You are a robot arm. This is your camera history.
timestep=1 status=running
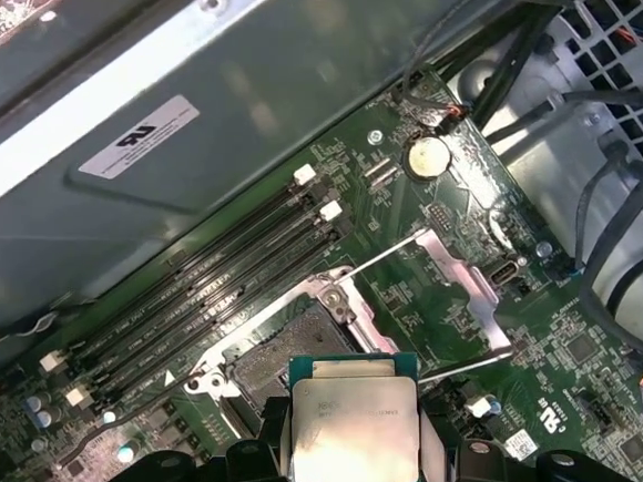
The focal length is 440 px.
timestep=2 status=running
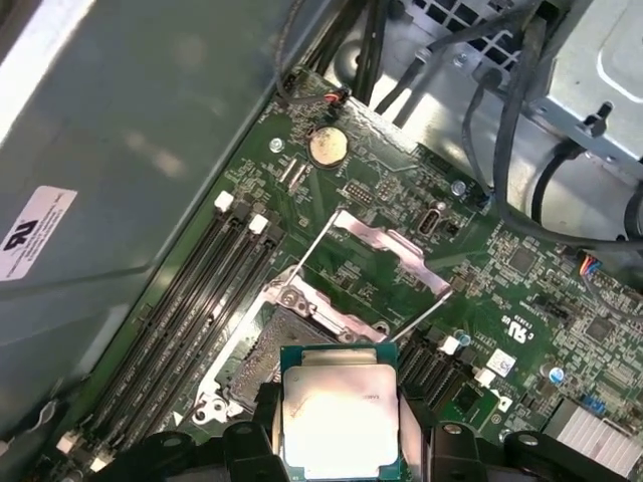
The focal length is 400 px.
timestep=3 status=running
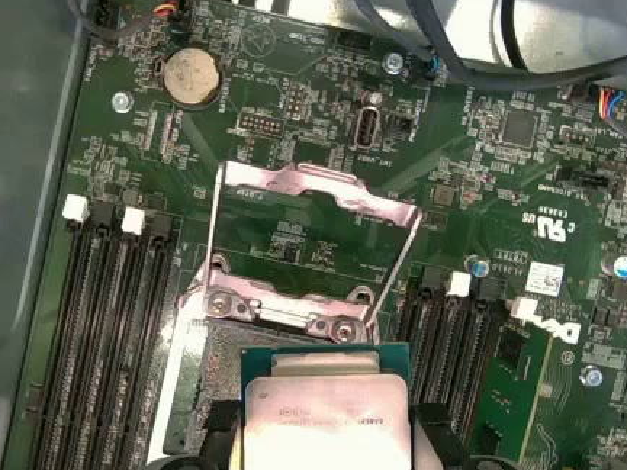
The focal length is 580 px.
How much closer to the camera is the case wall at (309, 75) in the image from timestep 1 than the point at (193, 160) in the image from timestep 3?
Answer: 2.6 inches.
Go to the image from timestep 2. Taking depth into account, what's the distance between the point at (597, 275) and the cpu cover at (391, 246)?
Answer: 4.6 inches.
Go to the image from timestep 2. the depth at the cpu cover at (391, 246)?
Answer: 8.5 inches.
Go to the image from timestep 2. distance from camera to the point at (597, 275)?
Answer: 8.6 inches.
